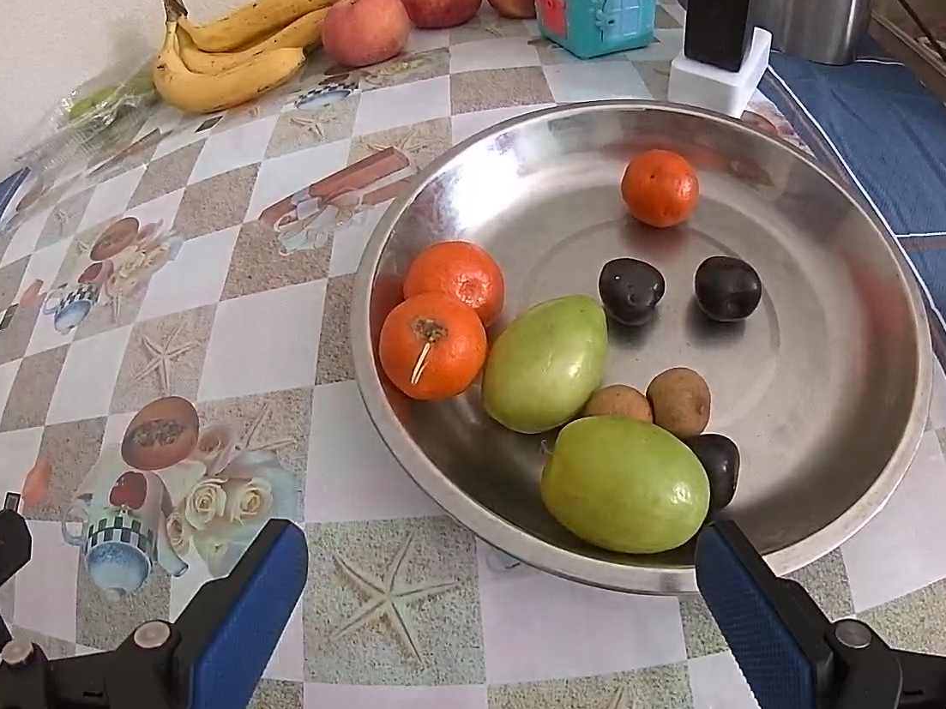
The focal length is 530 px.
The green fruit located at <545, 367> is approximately 0.038 m in width.
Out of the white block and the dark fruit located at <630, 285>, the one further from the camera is the white block.
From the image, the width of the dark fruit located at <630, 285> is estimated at 0.025 m.
